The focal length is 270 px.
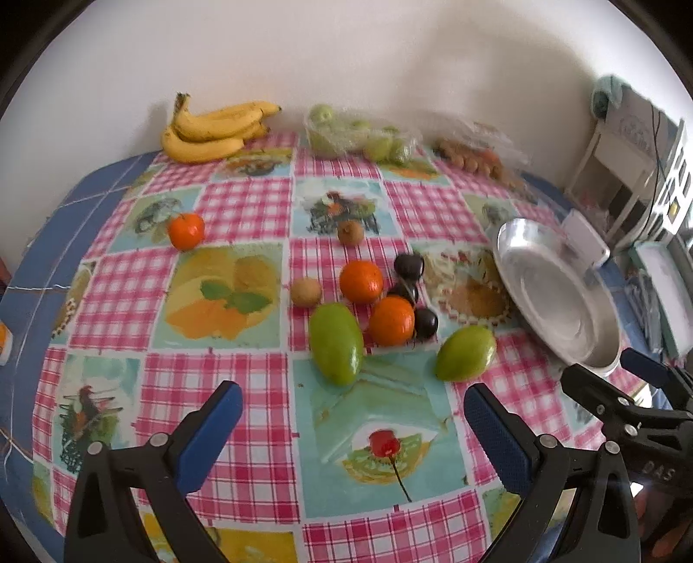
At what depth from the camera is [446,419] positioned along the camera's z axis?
6.74 inches

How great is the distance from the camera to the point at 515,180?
45.8 centimetres

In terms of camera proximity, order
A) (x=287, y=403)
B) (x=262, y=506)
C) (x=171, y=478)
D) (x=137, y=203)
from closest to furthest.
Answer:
1. (x=171, y=478)
2. (x=262, y=506)
3. (x=287, y=403)
4. (x=137, y=203)

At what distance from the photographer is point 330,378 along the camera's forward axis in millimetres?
165

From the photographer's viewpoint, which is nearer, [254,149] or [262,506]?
[262,506]

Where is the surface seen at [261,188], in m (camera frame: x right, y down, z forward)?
(-0.113, -0.147, 0.300)

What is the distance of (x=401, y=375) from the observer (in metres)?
0.19

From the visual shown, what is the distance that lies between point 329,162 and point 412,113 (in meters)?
0.23

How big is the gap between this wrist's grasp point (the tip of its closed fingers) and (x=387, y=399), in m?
0.06

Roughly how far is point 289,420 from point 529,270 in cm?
31.9

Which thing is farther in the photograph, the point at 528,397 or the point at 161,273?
the point at 161,273

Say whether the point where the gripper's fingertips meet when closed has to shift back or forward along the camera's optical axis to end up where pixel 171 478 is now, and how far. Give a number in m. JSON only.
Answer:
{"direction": "back", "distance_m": 0.085}

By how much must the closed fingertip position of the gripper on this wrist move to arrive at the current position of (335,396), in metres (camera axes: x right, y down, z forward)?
(-0.011, 0.028, 0.043)

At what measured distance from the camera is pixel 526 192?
0.43 meters

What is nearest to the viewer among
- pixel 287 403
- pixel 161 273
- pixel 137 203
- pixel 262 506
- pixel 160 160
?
pixel 262 506

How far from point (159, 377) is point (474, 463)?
9.48 inches

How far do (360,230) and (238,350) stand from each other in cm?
15.1

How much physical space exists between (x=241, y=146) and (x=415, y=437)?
0.45 m

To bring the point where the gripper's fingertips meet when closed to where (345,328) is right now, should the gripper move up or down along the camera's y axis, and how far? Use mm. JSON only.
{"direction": "up", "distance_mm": 20}

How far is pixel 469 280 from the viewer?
25.5 centimetres

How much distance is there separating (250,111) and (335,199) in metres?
0.24

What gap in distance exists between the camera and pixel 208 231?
0.25 metres

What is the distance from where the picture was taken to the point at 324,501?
0.13 metres

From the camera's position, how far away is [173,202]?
273 millimetres

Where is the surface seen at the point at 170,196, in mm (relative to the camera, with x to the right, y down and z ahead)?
(-245, -147, 278)

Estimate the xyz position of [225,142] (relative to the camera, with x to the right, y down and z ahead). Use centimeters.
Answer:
(-19.9, -25.8, 33.2)
